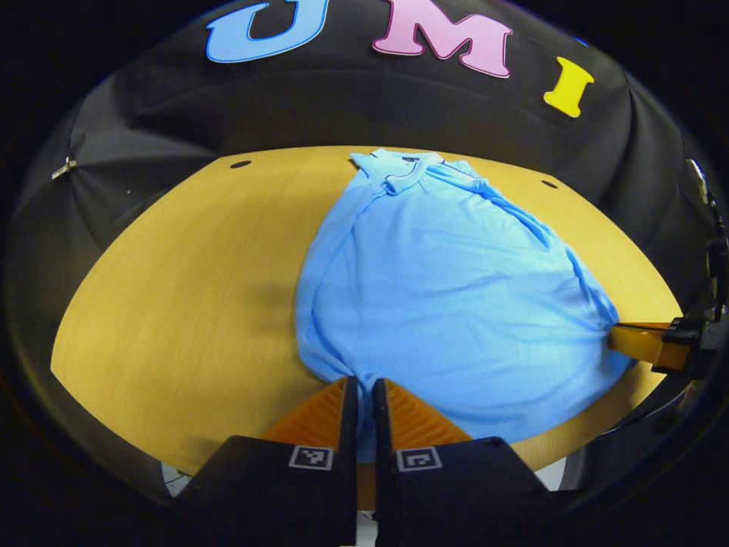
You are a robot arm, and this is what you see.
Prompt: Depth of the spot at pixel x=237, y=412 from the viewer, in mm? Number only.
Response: 121

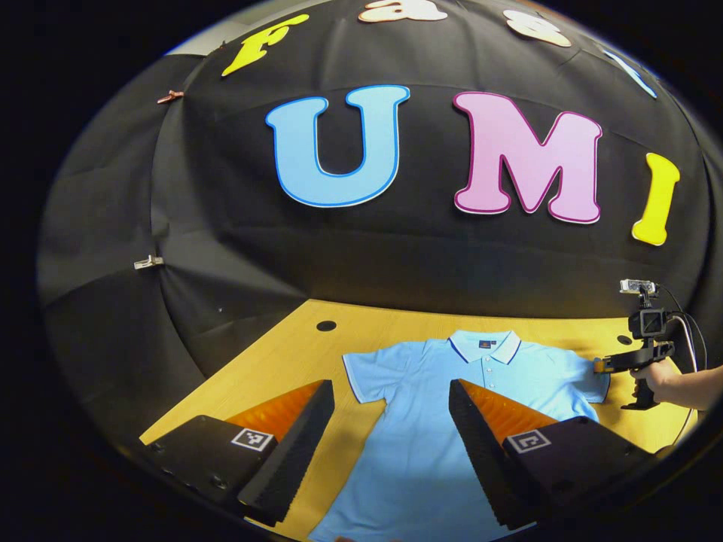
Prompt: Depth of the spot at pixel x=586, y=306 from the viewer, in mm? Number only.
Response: 440

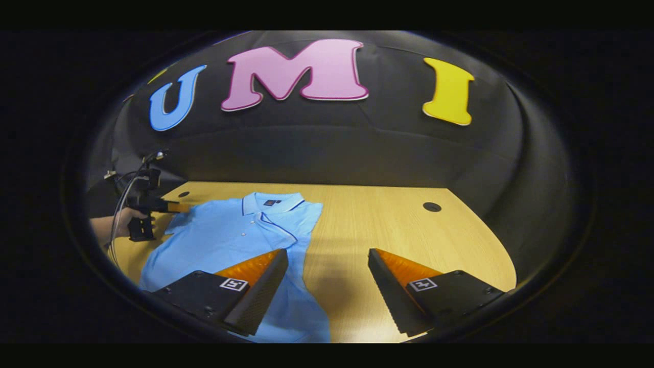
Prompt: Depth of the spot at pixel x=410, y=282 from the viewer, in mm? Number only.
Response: 69

